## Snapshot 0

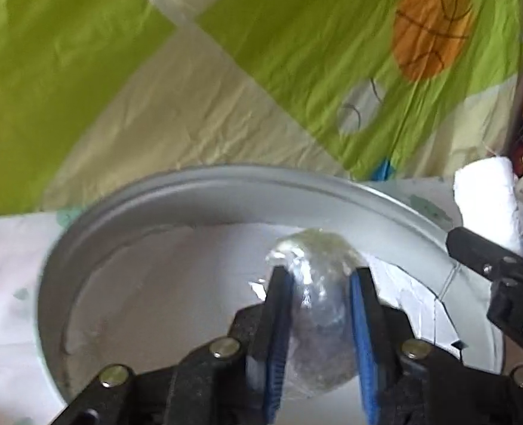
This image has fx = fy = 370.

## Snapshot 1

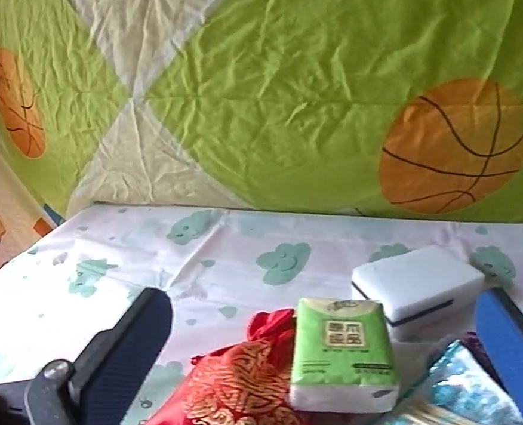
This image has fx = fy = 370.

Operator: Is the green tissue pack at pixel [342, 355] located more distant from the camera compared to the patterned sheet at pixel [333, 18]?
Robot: No
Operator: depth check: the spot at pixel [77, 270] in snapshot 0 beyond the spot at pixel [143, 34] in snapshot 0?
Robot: No
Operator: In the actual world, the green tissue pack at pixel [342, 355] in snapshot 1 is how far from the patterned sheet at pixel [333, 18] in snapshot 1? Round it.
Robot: That's roughly 10 inches.
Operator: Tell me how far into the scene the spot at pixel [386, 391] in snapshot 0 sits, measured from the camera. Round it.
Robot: Around 3 inches.
